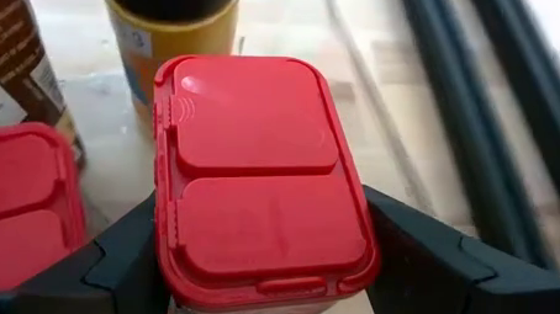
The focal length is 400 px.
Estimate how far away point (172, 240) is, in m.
0.076
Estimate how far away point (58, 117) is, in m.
0.165
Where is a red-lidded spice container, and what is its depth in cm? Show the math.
Position in the image: (258, 185)
Endpoints: (155, 209), (363, 196)
Span in pixels = sqrt((363 - 155)^2 + (209 - 196)^2) = 208 px
Actual span ≈ 4.5 cm
Depth = focal length * actual span / span in pixels = 400 * 4.5 / 208 = 8.7 cm
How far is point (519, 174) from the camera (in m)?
0.198
